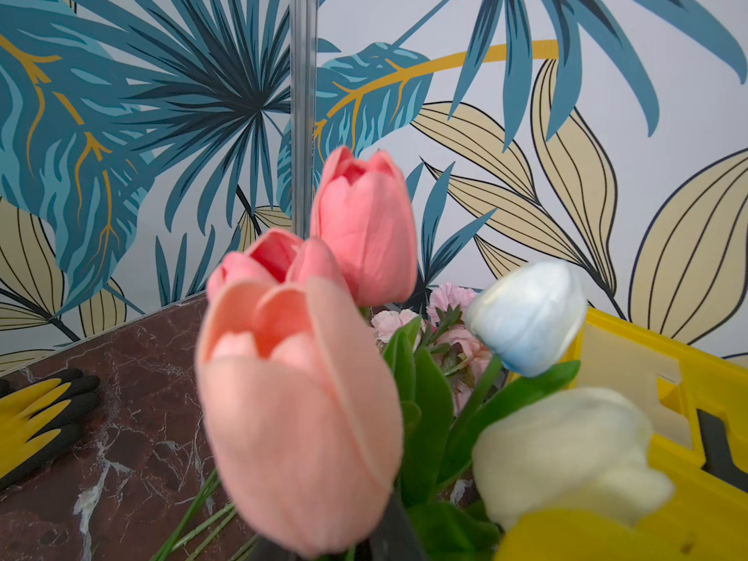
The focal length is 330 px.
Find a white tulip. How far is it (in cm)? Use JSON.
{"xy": [525, 316], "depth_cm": 11.4}
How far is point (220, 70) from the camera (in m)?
0.50
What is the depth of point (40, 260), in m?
0.46
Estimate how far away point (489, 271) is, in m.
0.47
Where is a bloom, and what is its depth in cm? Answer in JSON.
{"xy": [451, 296], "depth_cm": 38.8}
